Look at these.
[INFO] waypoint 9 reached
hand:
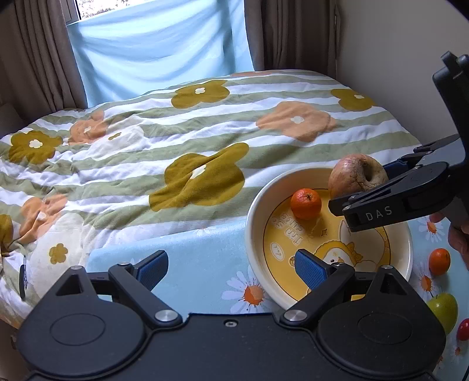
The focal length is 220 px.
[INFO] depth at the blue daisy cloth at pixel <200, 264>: 24.2 cm
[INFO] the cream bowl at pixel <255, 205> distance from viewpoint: 24.1 cm
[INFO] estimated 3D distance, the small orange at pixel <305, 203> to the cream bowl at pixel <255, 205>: 5.8 cm
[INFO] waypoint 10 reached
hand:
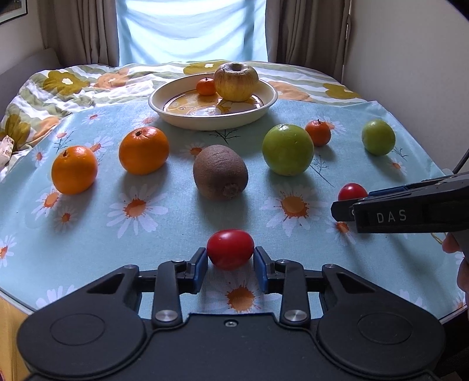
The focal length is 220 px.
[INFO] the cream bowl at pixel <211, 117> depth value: 24.3 cm
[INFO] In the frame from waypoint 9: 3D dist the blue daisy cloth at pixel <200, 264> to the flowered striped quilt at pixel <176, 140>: 57.2 cm
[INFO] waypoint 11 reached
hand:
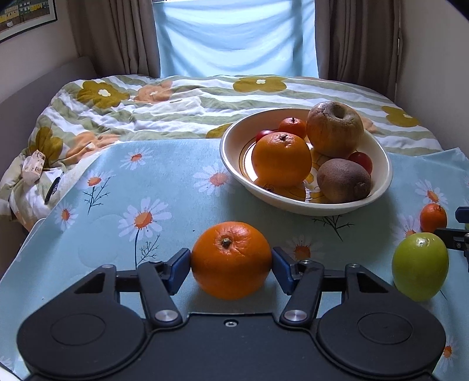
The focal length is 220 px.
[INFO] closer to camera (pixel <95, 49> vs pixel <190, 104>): Pixel <190, 104>
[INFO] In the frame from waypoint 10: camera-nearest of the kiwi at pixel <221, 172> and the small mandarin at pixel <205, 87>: The kiwi
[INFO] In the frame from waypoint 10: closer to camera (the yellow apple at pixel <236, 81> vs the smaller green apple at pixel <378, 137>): The smaller green apple
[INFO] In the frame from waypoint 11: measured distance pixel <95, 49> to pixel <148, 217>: 167.1 cm
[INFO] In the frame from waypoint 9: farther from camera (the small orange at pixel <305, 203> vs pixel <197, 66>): Pixel <197, 66>
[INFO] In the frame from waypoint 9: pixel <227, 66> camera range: 124.3 cm
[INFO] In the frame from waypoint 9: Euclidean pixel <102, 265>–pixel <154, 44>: 133.6 cm
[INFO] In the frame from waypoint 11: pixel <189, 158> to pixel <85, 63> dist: 157.6 cm
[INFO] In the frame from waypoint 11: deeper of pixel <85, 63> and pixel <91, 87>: Pixel <85, 63>
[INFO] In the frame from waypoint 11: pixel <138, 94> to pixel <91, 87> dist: 29.6 cm
